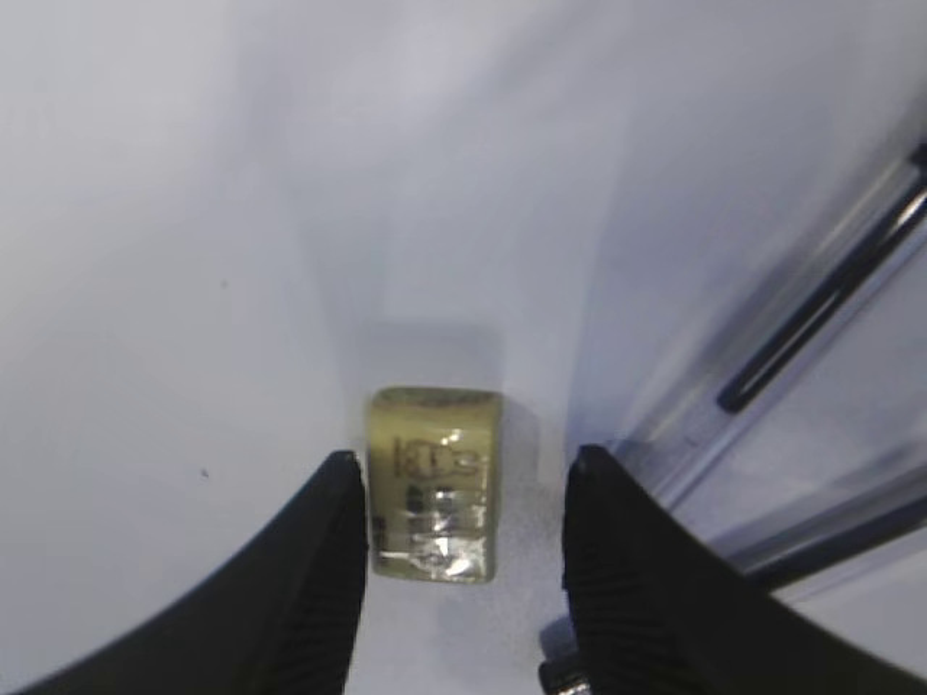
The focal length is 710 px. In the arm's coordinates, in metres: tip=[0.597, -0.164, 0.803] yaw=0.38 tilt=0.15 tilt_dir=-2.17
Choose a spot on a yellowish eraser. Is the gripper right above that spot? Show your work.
Yellowish eraser: pixel (432, 482)
Going straight down, the gripper lands at: (459, 469)
Offset right in the image ≈ -0.004 m
Offset up in the image ≈ 0.000 m
Image right, in the arm's axes = (cos(yaw), sin(yaw)) = (cos(0.38), sin(0.38)) = (0.929, 0.371)
Image up, in the arm's axes = (-sin(yaw), cos(yaw)) = (-0.371, 0.929)
Move = offset right * image right + offset up * image up = -0.004 * (0.929, 0.371) + 0.000 * (-0.371, 0.929) = (-0.004, -0.001) m
Target = tip + move = (0.597, -0.164) + (-0.004, -0.001) = (0.593, -0.165) m
Distance to move = sqrt((-0.004)^2 + (-0.001)^2) = 0.004 m
Lined up (within 0.02 m)? 0.004 < 0.02, so yes
